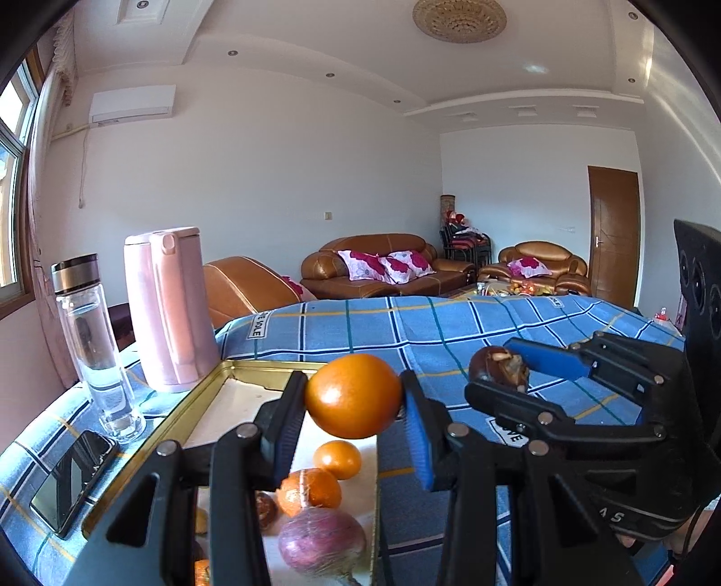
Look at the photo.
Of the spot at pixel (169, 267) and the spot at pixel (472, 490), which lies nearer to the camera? the spot at pixel (472, 490)
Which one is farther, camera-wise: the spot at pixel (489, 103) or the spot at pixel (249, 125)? the spot at pixel (489, 103)
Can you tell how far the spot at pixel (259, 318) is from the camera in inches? 18.5 inches
